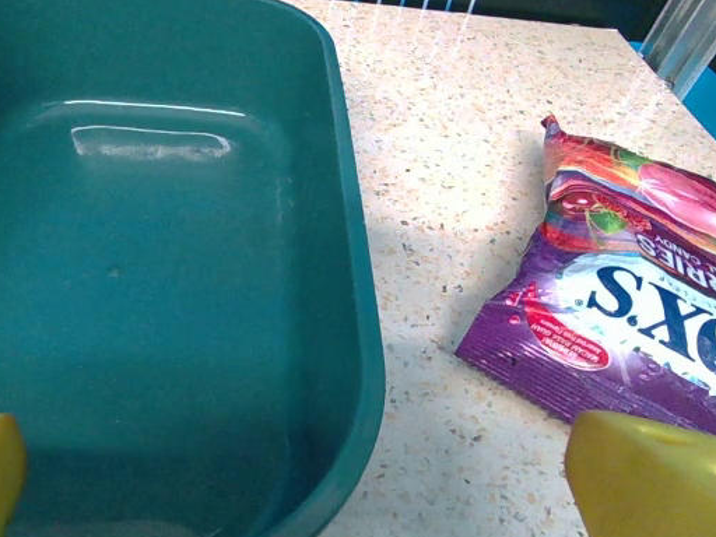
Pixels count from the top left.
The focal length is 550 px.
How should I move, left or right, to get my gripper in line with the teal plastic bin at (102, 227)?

left

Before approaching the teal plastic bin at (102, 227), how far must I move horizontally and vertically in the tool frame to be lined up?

left by 7.8 cm / down by 2.4 cm

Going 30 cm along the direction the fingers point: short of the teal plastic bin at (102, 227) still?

no

